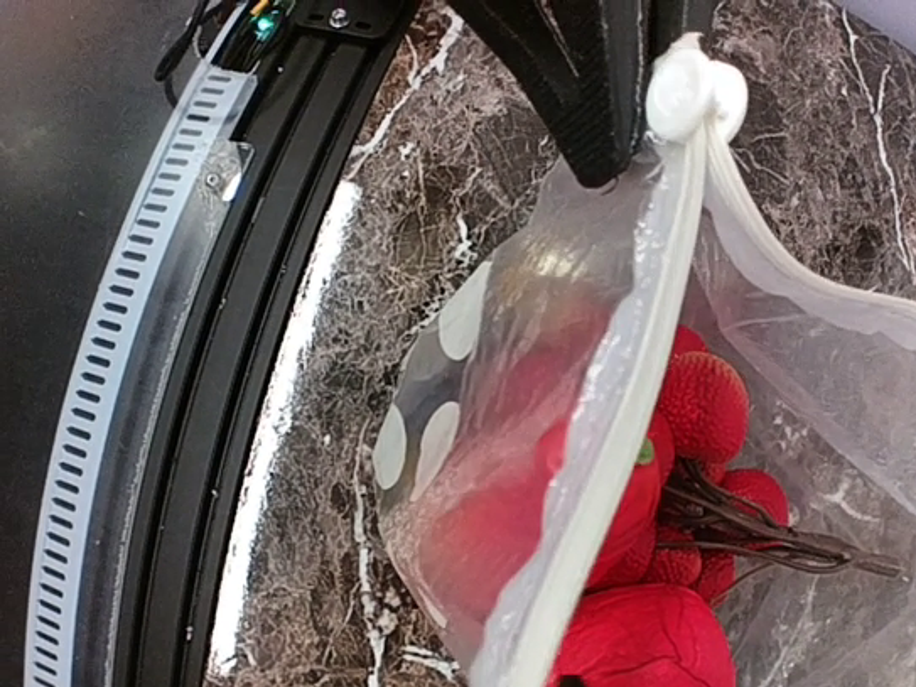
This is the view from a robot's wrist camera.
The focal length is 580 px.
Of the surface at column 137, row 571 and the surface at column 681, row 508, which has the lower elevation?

the surface at column 137, row 571

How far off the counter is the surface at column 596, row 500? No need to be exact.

24 centimeters

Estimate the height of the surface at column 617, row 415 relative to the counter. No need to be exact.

24 centimeters

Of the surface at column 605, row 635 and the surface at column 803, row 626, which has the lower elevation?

the surface at column 803, row 626

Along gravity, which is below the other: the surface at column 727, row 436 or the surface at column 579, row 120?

the surface at column 727, row 436

